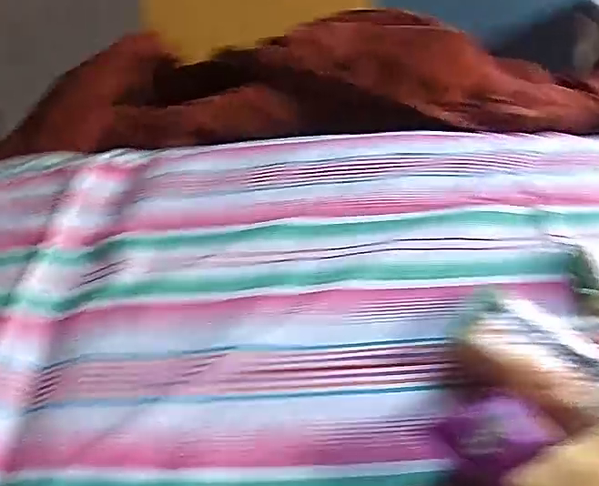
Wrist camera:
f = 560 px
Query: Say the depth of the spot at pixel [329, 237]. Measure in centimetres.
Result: About 36.2 cm from the camera.
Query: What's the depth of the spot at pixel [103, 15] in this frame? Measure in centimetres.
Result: I'd say 90.5 cm.
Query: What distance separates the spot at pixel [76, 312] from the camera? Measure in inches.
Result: 13.2 in from the camera.
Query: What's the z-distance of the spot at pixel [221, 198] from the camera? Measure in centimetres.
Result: Roughly 40.8 cm.
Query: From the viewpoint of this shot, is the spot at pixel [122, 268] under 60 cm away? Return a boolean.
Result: True
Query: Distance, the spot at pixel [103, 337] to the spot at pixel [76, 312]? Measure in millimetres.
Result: 37 mm
